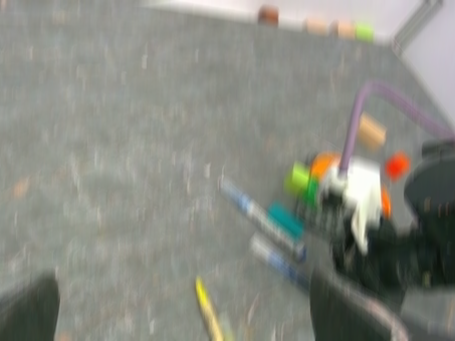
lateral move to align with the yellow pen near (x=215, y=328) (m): right by 0.030
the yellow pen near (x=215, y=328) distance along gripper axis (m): 0.121
